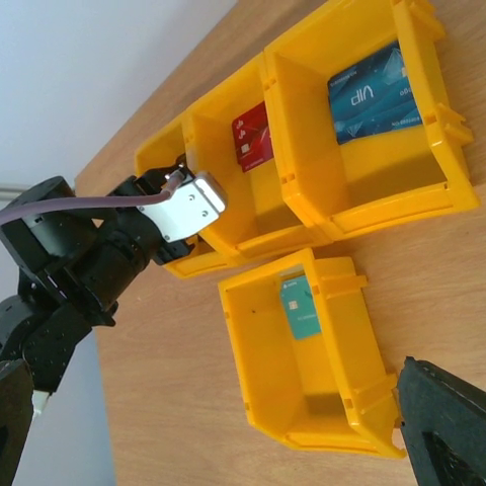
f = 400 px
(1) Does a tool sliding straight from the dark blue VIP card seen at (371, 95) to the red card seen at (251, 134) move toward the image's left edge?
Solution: Yes
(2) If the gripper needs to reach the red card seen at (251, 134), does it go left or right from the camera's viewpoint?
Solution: Right
